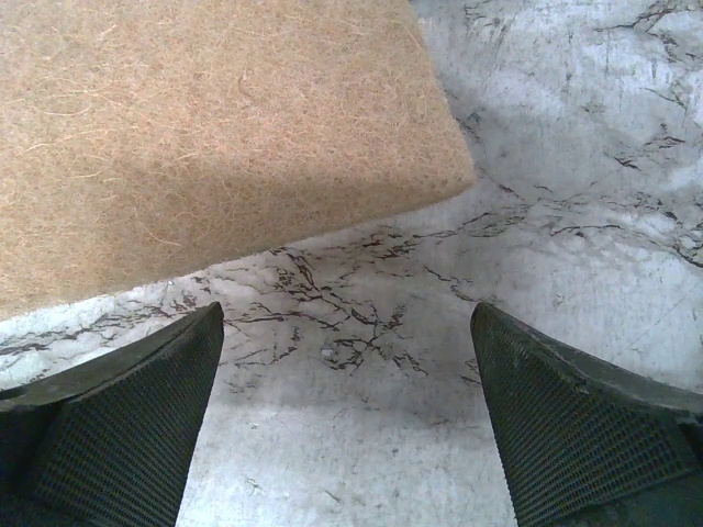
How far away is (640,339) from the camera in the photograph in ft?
0.563

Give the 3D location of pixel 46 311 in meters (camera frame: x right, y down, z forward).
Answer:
(-0.131, 0.019, 0.183)

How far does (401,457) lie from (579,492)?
0.309ft

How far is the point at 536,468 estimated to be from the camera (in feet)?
0.320

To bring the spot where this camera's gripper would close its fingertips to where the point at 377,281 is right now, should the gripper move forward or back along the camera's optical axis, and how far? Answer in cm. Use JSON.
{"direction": "forward", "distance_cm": 3.2}

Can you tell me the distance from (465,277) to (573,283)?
0.147ft

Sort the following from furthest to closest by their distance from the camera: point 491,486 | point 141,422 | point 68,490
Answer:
point 491,486
point 141,422
point 68,490

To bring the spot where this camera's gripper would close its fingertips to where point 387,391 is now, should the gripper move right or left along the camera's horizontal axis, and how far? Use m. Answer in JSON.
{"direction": "right", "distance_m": 0.019}

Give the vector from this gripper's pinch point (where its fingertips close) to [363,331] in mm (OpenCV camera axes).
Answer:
(9, 9, 27)

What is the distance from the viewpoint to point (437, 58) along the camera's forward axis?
20.3 centimetres

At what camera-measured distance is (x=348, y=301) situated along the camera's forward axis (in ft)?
0.588

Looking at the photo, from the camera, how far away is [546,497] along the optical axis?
0.093 metres

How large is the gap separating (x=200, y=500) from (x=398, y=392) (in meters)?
0.086

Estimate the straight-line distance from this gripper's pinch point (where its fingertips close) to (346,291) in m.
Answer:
0.032

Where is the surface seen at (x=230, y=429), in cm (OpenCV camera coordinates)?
(-4.9, 6.5, 16.9)

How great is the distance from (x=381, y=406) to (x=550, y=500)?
8.4cm

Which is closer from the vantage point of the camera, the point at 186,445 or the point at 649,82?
the point at 186,445

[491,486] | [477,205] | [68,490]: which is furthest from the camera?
[477,205]

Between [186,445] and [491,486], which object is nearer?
[186,445]

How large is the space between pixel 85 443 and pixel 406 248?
0.135 m

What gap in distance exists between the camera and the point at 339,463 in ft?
0.542

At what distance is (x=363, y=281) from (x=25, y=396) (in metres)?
0.123

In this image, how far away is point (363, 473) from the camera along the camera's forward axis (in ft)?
0.539

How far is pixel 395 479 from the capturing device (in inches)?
6.43

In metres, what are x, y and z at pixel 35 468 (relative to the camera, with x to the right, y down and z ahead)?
(-0.046, 0.029, 0.062)

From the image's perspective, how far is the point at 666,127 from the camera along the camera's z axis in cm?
19.1
